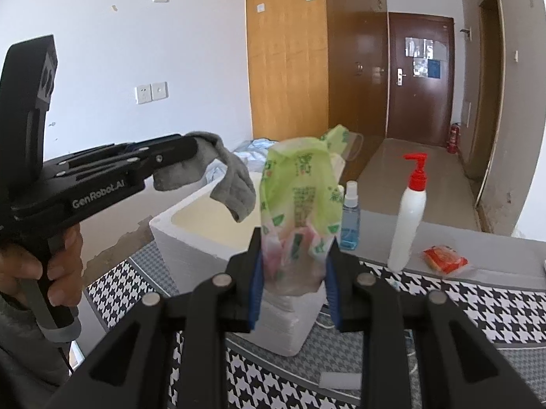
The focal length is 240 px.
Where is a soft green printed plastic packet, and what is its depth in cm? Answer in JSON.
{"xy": [299, 204], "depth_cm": 10.1}
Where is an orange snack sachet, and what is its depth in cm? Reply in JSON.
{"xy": [444, 259], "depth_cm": 33.2}
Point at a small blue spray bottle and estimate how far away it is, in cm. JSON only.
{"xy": [350, 218], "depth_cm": 40.0}
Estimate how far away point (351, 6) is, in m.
1.471
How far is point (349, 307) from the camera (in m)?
0.069
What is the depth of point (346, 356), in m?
0.229
